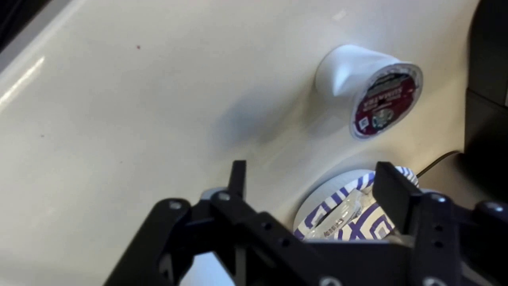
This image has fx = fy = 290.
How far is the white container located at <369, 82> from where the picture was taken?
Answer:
Around 156 millimetres.
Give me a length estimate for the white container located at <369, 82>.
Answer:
Around 60 millimetres.
